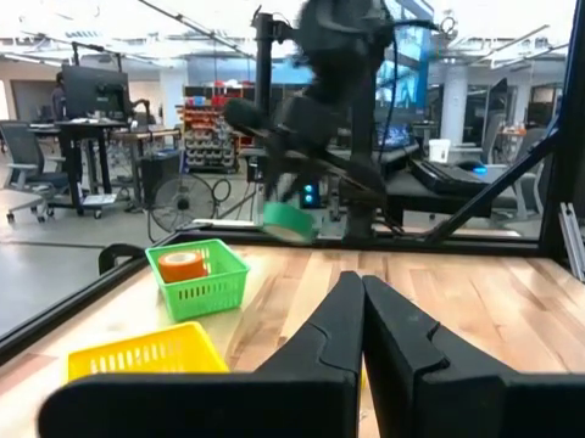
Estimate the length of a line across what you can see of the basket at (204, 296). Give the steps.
Real span ≈ 10.8 cm
Edges: (160, 285), (245, 265)
Span in the image = √((245 - 160)² + (285 - 265)²) = 87 px
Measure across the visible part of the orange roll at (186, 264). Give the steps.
Real span ≈ 5.7 cm
Edges: (160, 269), (203, 262)
Span in the image = √((203 - 160)² + (269 - 262)²) = 44 px
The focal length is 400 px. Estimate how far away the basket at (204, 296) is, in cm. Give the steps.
Distance from the camera = focal length × real span / span in the image = 400 × 10.8 / 87 = 49.7 cm
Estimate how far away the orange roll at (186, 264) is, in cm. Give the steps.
Distance from the camera = focal length × real span / span in the image = 400 × 5.7 / 44 = 51.8 cm
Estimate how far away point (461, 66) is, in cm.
394.8
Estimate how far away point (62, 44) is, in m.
4.038
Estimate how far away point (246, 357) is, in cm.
39.6
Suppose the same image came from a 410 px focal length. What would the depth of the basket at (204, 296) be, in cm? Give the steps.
Distance from the camera = focal length × real span / span in the image = 410 × 10.8 / 87 = 50.9 cm
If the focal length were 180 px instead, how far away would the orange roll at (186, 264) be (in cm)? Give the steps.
Distance from the camera = focal length × real span / span in the image = 180 × 5.7 / 44 = 23.3 cm
